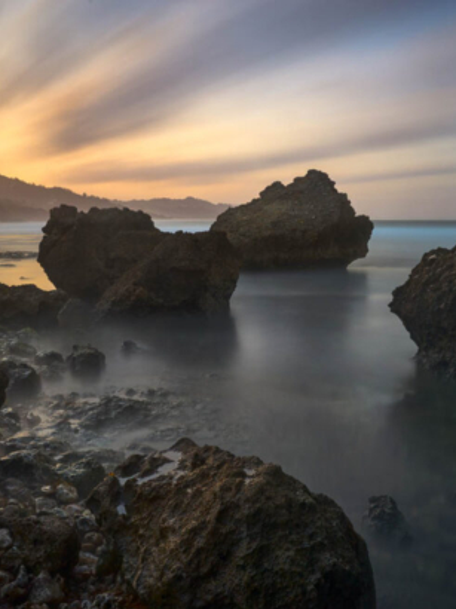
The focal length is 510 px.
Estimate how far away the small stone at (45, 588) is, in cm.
303.7
